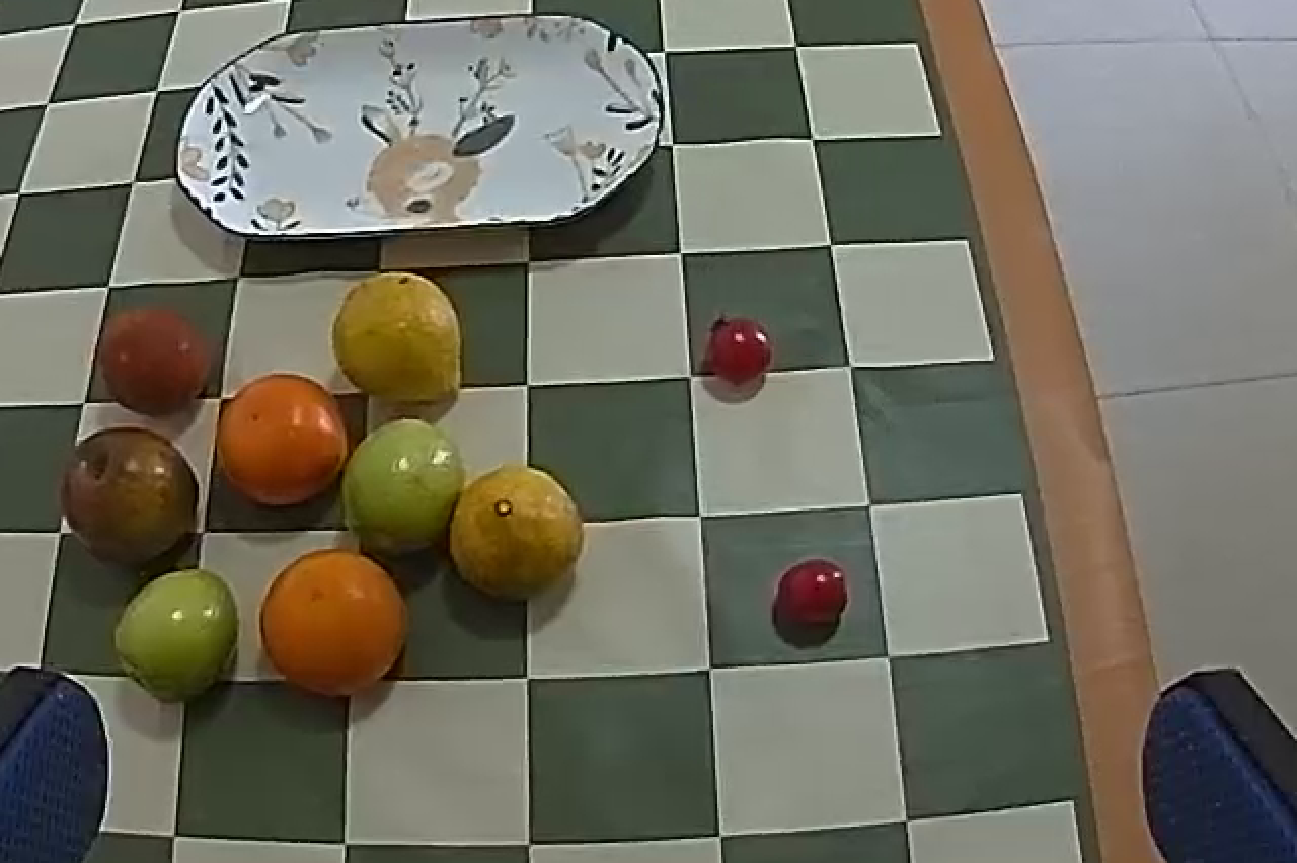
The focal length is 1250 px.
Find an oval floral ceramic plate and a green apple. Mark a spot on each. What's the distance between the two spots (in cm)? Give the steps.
Oval floral ceramic plate: at (491, 120), depth ≈ 70.0 cm
Green apple: at (177, 631), depth ≈ 50.7 cm
Difference across the image ≈ 27.5 cm
Depth difference = 70.0 − 50.7 = 19.3 cm
Straight-line distance = √(difference across the image² + depth difference²) = √(27.5² + 19.3²) = 33.6 cm
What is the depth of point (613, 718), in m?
0.52
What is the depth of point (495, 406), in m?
0.61
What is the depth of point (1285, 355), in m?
1.42
